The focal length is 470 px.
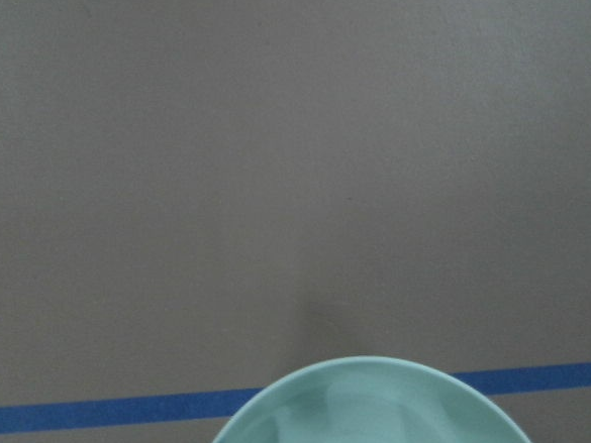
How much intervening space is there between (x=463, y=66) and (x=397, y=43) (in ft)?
0.107

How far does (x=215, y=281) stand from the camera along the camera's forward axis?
194mm

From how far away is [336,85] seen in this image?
214mm

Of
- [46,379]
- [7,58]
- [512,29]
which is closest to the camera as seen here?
[46,379]

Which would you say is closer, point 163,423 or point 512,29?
point 163,423

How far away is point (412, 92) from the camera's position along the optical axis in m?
0.216

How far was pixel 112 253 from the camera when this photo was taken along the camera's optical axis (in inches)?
7.59

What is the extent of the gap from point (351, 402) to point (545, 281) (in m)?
0.100

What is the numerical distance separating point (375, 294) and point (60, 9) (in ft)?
0.620

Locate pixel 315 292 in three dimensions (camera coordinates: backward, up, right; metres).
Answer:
(-0.196, -0.030, 0.008)

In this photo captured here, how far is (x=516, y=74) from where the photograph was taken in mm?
222

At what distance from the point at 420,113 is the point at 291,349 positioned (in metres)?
0.120

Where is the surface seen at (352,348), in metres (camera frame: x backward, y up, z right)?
(-0.193, -0.052, 0.023)

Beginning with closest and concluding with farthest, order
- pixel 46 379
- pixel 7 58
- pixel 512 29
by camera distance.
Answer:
pixel 46 379, pixel 7 58, pixel 512 29

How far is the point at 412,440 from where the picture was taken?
18.2cm

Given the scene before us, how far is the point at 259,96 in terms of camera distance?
0.691ft

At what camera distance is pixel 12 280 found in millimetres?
188

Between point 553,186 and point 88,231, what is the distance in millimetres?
204

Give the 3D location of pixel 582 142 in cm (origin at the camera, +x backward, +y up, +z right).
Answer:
(-21.8, 3.7, 13.3)

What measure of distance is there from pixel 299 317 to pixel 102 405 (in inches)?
3.29

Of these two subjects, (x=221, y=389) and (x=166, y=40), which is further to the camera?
(x=166, y=40)

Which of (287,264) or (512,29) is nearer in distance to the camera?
(287,264)

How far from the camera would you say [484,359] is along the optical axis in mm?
196
